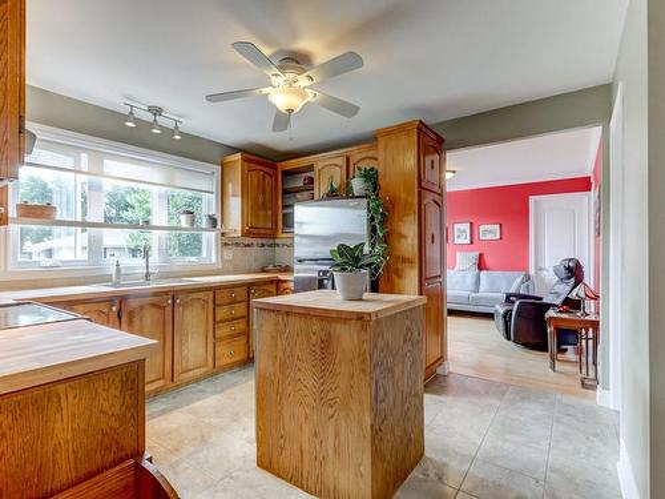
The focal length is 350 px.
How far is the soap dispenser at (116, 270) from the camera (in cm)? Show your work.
Opposite edges: (117, 259), (116, 284)
Real size ≈ 22.7 cm
Size in the image = √((117 - 116)² + (284 - 259)²) = 25 px
Distance from the camera = focal length × real size / size in the image = 350 × 22.7 / 25 = 317.8 cm
